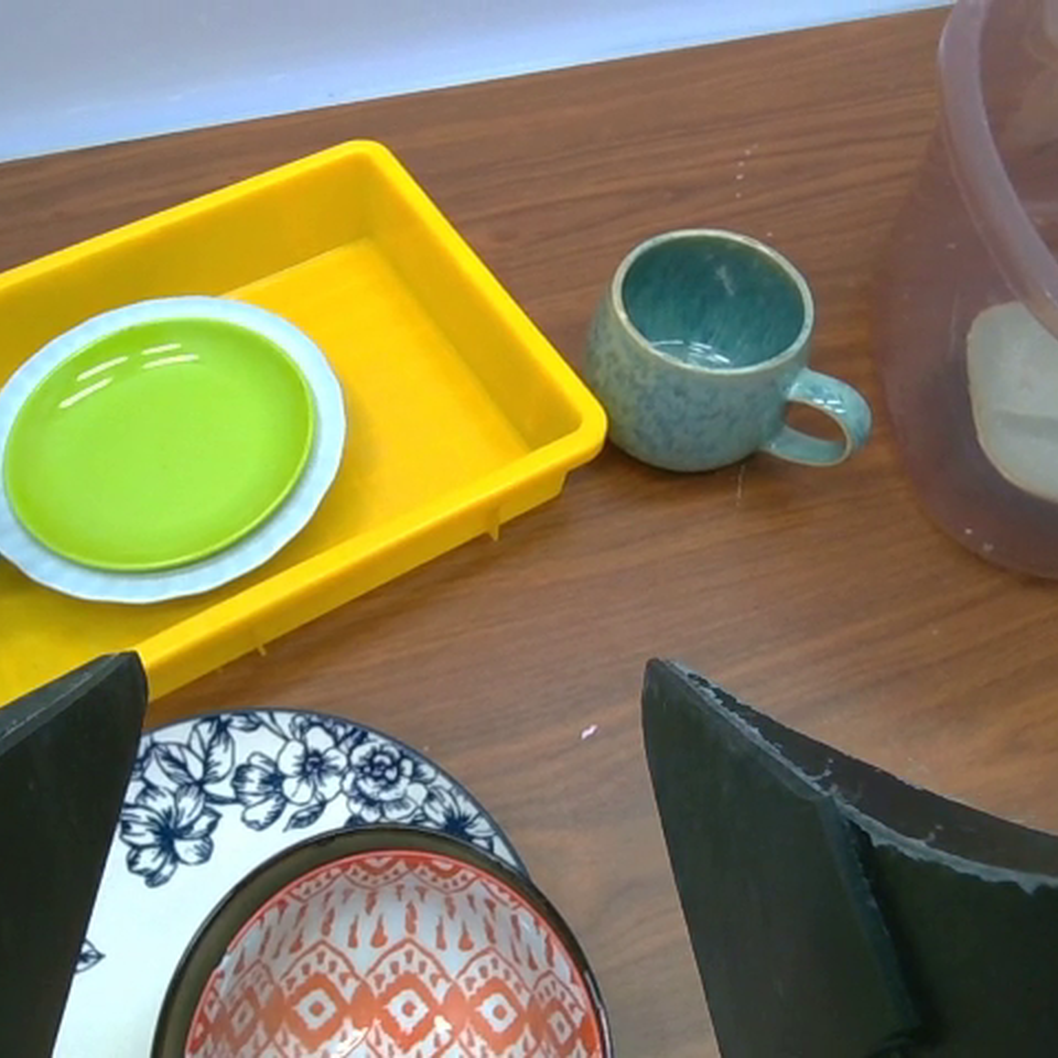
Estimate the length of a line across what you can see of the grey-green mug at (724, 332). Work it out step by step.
Physical size ≈ 11.2 cm
Endpoints: (721, 233), (729, 462)
Size in pixels = √((729 - 721)² + (462 - 233)²) = 229 px
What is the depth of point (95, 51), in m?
0.568
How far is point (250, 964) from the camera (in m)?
0.255
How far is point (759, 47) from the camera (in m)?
0.631
